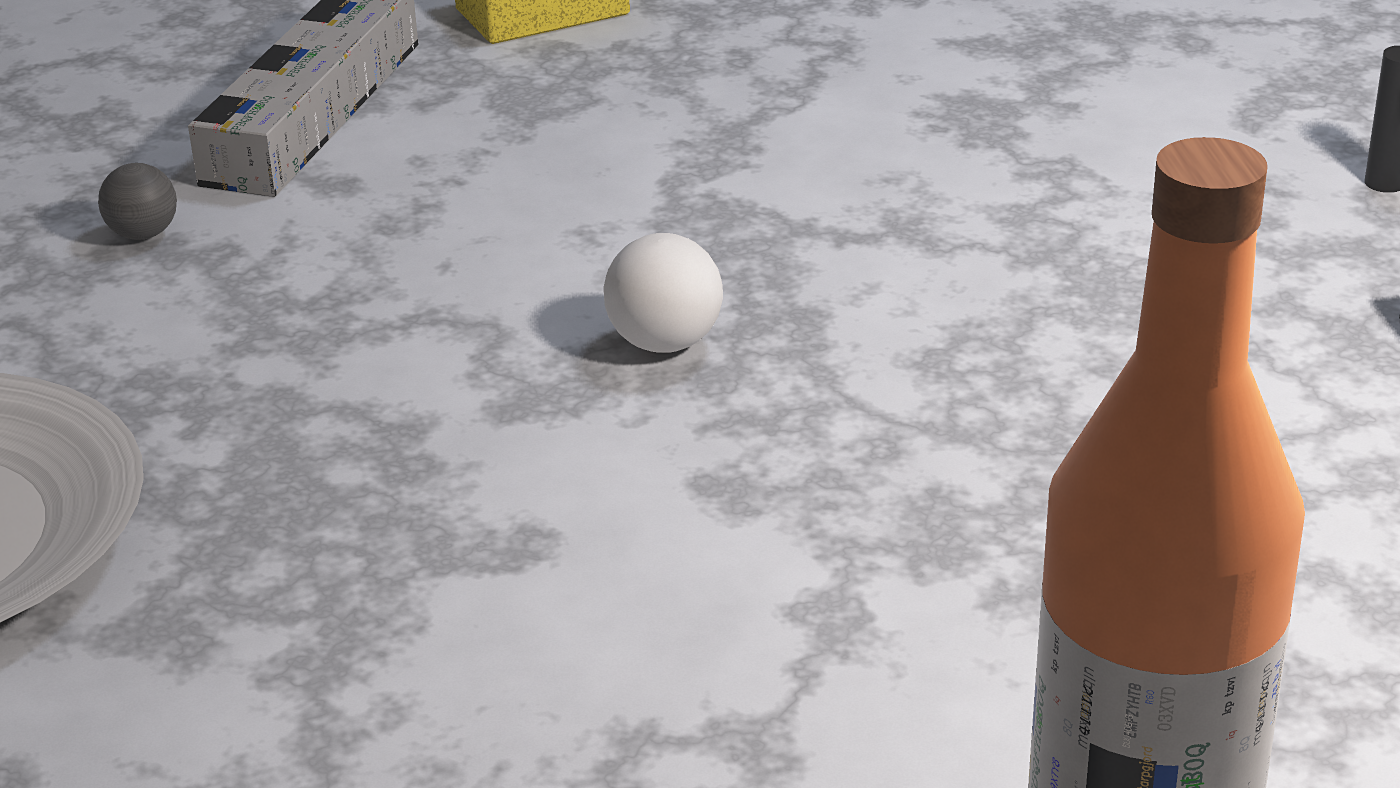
Operator: How far is the box @ column 300, row 94 located from the bottle @ column 1173, row 521 (cm)?
Robot: 73.5 cm
Operator: What depth does the camera see the point at column 1318, row 248 at (cm)?
Robot: 120.8 cm
Operator: the bottle @ column 1173, row 521 or the box @ column 300, row 94 nearer to camera
Robot: the bottle
